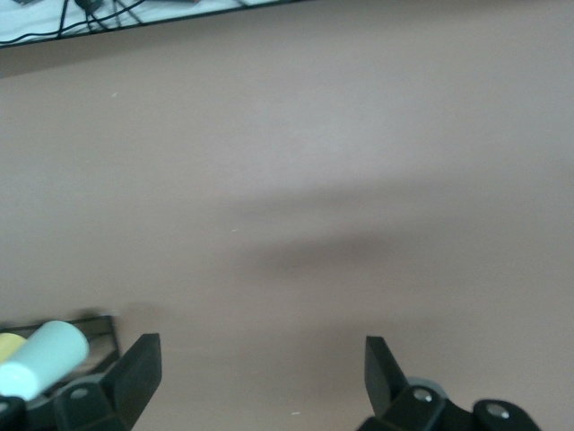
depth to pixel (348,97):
0.50 metres
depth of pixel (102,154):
0.54 metres
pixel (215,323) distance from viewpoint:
0.57 metres
